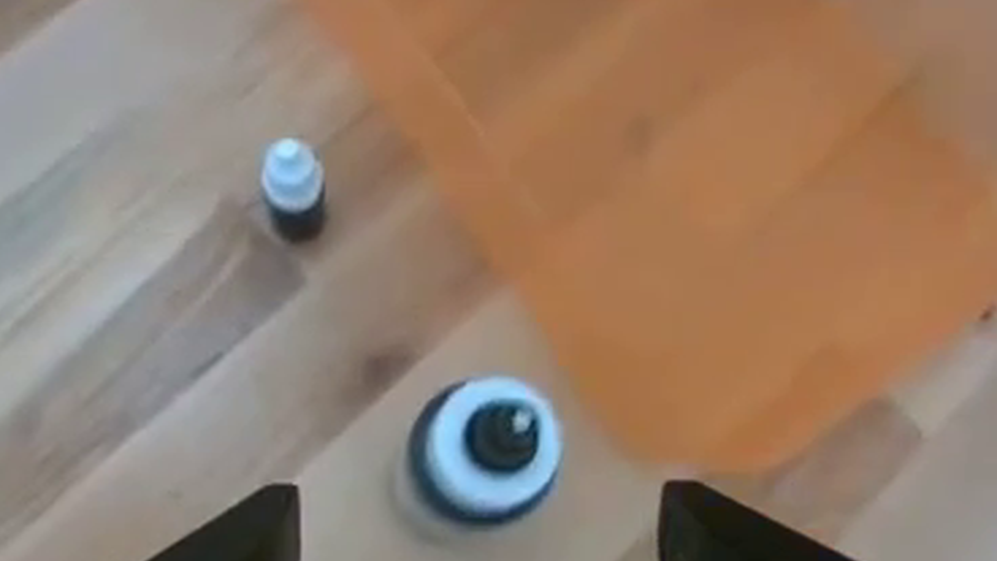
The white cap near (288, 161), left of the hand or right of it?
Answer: left
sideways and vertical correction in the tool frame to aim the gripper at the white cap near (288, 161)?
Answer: 45 millimetres to the left / 27 millimetres up
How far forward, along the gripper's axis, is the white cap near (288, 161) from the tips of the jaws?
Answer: 160 millimetres
